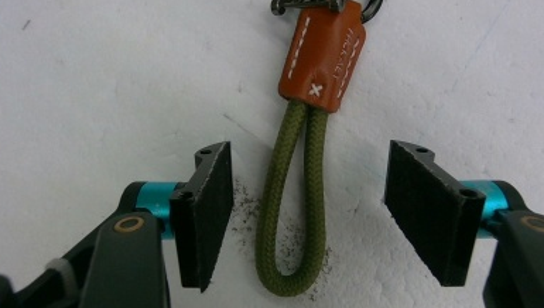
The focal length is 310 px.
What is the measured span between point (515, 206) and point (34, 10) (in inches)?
6.59

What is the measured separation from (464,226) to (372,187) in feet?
0.161

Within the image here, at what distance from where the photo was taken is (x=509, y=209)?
0.222ft

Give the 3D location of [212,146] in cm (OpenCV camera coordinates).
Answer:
(-1.7, -0.2, 9.1)

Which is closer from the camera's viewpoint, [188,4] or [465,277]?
[465,277]

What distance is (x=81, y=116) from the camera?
117 millimetres

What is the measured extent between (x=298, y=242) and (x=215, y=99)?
0.201ft

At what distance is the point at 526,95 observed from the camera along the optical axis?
0.109 metres

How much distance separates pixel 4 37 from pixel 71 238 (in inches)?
3.16

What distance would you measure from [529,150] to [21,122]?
0.190m

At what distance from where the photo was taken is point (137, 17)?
115 mm

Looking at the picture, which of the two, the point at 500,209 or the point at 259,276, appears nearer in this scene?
the point at 500,209

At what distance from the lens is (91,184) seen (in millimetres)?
117

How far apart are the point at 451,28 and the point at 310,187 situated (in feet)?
0.255

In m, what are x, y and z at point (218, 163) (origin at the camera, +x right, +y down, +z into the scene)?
(-0.014, 0.002, 0.082)

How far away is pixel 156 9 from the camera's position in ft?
0.377

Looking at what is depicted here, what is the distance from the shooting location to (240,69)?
114 millimetres

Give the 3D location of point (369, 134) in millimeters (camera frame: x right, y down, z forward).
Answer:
(36, -7, 112)

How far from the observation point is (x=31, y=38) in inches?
4.61

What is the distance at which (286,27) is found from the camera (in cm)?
11.3
